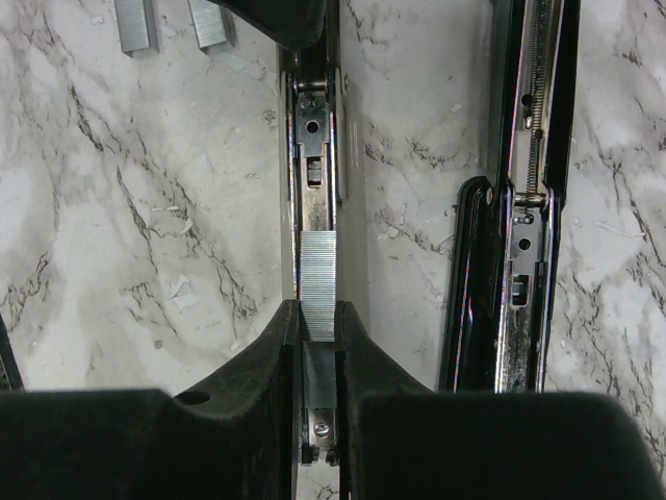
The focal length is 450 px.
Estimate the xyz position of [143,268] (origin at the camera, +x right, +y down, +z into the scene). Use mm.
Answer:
(-83, 8, 197)

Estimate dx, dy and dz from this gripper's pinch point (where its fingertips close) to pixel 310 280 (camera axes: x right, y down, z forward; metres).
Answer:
(-0.004, -0.009, 0.002)

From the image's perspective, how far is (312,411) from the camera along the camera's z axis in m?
0.14

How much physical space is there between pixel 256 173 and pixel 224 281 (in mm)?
48

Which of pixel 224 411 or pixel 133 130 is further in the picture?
pixel 133 130

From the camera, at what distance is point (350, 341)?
10.4cm

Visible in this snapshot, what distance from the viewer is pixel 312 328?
14.9 centimetres

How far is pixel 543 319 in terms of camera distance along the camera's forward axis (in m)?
0.15

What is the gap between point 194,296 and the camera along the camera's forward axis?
0.20m

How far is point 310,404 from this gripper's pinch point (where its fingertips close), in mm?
31

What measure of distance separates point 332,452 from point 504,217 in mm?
95

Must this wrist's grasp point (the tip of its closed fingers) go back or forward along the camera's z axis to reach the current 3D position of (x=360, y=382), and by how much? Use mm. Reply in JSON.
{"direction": "back", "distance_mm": 69}

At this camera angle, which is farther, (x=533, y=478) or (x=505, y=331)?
(x=505, y=331)

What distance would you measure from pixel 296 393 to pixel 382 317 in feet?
0.26

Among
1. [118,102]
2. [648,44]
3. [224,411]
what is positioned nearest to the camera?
[224,411]

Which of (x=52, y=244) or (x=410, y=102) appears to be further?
(x=52, y=244)

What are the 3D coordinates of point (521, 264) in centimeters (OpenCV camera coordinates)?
(6.4, 0.5, 15.1)

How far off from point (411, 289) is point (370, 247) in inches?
0.93

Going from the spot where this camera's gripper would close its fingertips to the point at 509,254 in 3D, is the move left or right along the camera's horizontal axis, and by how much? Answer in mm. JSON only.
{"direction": "right", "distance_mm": 63}

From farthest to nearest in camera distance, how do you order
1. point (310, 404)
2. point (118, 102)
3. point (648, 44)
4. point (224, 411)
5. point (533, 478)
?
point (118, 102)
point (648, 44)
point (310, 404)
point (224, 411)
point (533, 478)

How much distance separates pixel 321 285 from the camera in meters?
0.15

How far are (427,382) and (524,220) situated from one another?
3.09 inches

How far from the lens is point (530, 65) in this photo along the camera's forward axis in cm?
15.0

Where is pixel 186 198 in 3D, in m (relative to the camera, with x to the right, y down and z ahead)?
(-0.062, -0.022, 0.193)

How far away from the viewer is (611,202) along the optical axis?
17.3 centimetres

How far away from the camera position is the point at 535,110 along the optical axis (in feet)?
0.50

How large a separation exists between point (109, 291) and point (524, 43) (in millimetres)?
192
